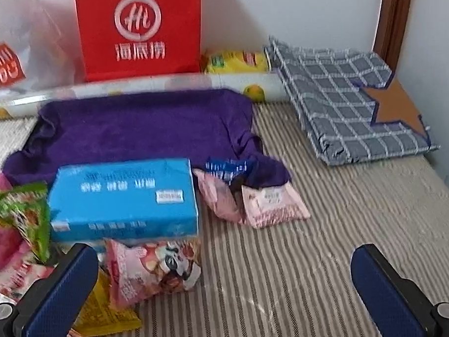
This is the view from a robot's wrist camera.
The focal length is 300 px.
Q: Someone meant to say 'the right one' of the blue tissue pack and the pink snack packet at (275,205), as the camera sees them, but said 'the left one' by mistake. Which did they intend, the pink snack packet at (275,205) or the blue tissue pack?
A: the pink snack packet
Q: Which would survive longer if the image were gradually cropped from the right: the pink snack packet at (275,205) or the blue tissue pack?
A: the blue tissue pack
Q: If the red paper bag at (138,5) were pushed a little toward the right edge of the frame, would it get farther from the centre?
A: no
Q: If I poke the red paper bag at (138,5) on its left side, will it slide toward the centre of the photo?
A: yes
